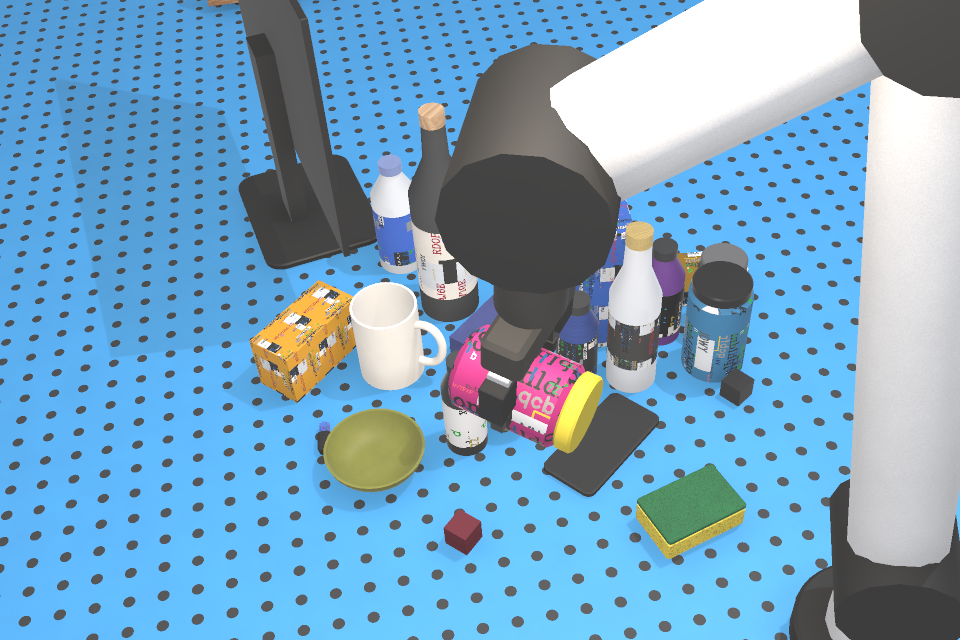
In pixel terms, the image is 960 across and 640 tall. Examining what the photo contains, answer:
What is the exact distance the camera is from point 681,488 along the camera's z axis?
1.179 m

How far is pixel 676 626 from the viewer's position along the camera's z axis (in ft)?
3.612

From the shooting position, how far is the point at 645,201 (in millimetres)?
1577

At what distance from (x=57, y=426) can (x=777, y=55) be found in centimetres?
103.7

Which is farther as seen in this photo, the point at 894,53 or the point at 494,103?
the point at 494,103

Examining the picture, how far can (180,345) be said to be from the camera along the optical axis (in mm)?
1420

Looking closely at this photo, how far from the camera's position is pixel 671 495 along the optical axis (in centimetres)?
117.3

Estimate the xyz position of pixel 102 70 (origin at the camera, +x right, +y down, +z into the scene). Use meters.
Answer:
(-0.656, -0.434, 1.907)

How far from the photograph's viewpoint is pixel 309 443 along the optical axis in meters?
1.293

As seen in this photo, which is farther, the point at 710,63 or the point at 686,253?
the point at 686,253

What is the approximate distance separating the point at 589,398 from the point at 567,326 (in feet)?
1.349

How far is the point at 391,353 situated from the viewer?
1300 millimetres

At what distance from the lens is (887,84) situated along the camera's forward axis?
623 mm

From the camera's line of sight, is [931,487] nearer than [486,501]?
Yes

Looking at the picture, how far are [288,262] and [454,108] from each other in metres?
0.431

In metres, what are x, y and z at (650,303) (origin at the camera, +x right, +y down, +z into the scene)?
(0.190, -0.018, 1.224)

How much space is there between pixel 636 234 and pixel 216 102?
0.921 metres
